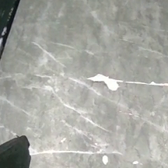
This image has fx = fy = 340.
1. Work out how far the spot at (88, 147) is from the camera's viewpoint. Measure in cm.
32.7
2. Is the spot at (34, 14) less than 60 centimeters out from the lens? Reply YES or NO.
YES
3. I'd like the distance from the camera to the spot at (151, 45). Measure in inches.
14.4
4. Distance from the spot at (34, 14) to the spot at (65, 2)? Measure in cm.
3.9
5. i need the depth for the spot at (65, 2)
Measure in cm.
41.6
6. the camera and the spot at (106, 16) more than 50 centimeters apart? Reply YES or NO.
NO
